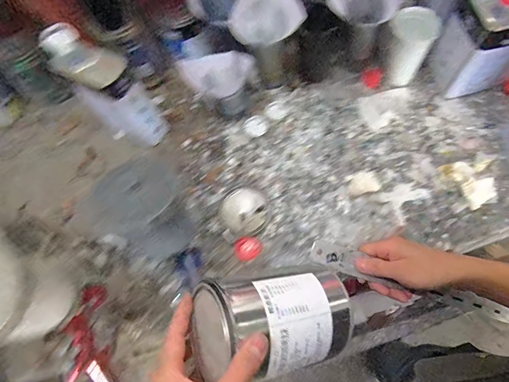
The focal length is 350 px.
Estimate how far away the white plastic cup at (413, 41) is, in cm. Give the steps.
Opposite edges: (433, 10), (388, 84)
Actual size ~ 17.3 cm
Size in pixels = sqrt((433 - 388)**2 + (84 - 10)**2) = 87 px
Depth = focal length * actual size / size in pixels = 350 * 17.3 / 87 = 69.6 cm
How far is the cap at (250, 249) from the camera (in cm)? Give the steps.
Opposite edges: (233, 247), (263, 247)
Actual size ~ 5.3 cm
Size in pixels = 263 - 233 = 30 px
Depth = focal length * actual size / size in pixels = 350 * 5.3 / 30 = 61.8 cm
